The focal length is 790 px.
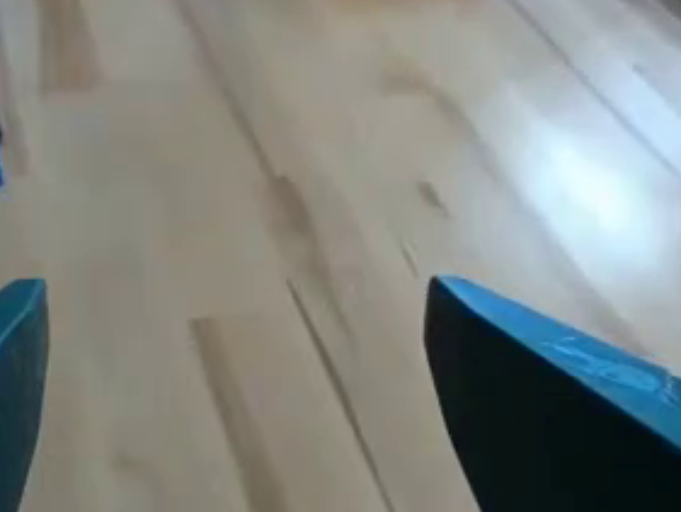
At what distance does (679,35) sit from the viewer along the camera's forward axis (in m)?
0.530

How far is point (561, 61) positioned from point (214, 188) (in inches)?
9.44

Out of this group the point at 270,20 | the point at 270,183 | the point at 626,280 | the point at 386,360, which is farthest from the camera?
the point at 270,20

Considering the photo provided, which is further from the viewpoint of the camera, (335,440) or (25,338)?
(335,440)

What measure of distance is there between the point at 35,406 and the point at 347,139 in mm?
290

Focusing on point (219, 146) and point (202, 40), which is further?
point (202, 40)

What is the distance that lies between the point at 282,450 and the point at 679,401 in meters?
0.199

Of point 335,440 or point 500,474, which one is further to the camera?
point 335,440

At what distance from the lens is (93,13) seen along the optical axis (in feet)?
1.242

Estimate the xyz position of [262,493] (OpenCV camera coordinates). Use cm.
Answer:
(-2.5, 7.4, 25.3)

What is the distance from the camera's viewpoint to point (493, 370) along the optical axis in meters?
0.095

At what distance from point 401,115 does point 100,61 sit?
0.149m

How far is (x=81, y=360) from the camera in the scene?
260mm

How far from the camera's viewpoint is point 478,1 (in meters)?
0.489

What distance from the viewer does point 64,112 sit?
329 millimetres

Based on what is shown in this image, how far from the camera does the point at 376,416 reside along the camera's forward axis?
0.933 ft

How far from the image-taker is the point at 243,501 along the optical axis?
249mm

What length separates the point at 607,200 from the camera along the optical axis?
0.399 m

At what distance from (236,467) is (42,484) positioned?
0.199 ft

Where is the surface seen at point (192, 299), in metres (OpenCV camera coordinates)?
(-0.055, 0.016, 0.289)

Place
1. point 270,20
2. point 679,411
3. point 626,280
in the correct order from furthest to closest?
point 270,20, point 626,280, point 679,411

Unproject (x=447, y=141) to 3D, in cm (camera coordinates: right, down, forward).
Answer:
(4.9, -5.5, 39.3)

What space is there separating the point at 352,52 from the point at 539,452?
1.166 ft
